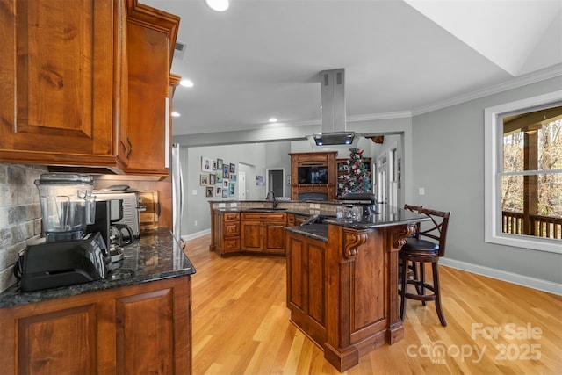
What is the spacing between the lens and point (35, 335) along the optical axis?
81 centimetres

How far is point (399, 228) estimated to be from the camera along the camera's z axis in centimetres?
176

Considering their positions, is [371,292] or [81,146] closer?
[81,146]

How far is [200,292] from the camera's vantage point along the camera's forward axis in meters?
2.73

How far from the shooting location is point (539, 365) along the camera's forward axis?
1.60 metres

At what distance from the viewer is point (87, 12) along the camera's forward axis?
856 mm

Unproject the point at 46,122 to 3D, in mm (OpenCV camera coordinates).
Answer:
(-776, -215, 793)

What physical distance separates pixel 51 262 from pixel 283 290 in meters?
2.29

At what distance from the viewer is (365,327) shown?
1.70 metres

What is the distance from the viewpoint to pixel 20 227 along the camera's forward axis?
0.96 metres

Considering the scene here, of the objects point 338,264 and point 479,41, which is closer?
point 338,264

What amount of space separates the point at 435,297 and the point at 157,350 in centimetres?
214

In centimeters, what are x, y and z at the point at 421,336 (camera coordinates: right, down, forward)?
(111, 118, 190)

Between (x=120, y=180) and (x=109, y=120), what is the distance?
1405 millimetres

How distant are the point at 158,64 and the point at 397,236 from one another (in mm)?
1920

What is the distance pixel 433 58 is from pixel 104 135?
2.82 meters

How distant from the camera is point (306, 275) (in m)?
1.86

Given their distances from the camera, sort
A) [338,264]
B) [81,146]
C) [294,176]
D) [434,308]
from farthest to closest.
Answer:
1. [294,176]
2. [434,308]
3. [338,264]
4. [81,146]

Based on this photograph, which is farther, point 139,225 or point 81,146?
point 139,225

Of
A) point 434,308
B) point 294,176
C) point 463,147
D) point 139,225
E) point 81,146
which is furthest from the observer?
point 294,176

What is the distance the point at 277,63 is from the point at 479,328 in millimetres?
2998

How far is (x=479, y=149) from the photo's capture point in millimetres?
3189

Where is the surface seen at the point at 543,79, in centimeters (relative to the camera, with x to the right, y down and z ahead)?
(293, -121, 268)
